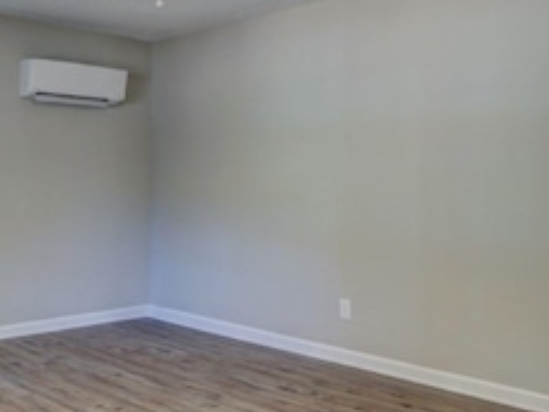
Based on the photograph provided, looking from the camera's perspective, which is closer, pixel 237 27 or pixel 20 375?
pixel 20 375

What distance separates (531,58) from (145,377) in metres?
2.91

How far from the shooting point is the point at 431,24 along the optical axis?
173 inches

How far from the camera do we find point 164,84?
20.7 ft

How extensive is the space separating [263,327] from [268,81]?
72.9 inches

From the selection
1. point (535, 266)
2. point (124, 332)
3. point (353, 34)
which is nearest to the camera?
point (535, 266)

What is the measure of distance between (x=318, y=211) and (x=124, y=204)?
1997 millimetres

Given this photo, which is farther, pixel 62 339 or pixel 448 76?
pixel 62 339

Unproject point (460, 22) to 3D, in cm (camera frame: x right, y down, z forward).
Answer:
(107, -107, 427)

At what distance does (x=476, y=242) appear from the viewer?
13.9 feet

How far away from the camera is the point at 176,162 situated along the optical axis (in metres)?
6.21

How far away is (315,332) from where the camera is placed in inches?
201

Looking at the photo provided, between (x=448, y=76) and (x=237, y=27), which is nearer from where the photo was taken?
(x=448, y=76)

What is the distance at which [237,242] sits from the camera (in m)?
5.67

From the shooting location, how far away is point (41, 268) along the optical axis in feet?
18.7

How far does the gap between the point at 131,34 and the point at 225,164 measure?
146 cm

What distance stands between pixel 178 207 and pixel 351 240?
1.89 metres

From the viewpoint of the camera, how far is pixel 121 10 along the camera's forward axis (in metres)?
5.25

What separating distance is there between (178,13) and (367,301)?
2522 millimetres

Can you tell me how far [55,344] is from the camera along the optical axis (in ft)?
17.3

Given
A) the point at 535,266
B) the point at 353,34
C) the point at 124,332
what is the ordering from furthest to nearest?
1. the point at 124,332
2. the point at 353,34
3. the point at 535,266

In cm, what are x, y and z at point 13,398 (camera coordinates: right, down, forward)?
(-147, 108, 397)

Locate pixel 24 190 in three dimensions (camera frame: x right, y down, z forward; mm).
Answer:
(-1974, -122, 5560)
